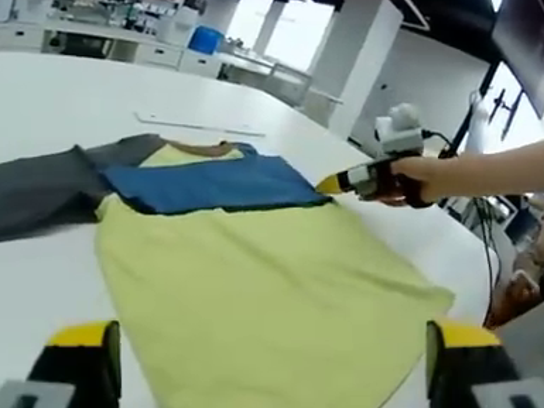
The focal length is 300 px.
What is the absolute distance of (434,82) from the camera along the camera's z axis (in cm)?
434.3

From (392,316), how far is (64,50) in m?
3.478

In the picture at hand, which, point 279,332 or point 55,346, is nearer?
point 55,346

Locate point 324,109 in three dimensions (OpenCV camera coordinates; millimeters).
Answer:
(720, -1301, 3918)

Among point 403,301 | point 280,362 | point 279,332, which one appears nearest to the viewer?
point 280,362

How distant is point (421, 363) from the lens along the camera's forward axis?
23.5 centimetres

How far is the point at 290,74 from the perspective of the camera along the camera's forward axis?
9.252 ft

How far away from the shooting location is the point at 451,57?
13.209 ft

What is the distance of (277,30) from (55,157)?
6592mm

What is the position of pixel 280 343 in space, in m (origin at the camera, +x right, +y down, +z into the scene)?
(0.006, 0.106, 0.208)

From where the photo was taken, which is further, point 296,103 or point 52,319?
point 296,103

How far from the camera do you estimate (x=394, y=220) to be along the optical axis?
0.536 metres

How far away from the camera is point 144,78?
30.56 inches

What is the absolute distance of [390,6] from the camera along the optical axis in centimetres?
368.4

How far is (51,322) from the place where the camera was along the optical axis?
14.2 centimetres

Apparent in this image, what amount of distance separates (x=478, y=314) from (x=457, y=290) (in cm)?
5.6

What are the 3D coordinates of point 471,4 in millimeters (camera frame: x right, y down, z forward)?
(2714, -2692, 2669)

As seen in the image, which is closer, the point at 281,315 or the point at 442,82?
the point at 281,315

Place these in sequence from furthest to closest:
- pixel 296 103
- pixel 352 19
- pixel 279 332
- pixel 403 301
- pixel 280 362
pixel 352 19 > pixel 296 103 > pixel 403 301 > pixel 279 332 > pixel 280 362

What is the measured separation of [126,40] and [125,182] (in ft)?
7.542

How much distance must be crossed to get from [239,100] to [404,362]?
34.56 inches

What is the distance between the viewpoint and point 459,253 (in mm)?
539

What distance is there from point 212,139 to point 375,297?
1.279 ft
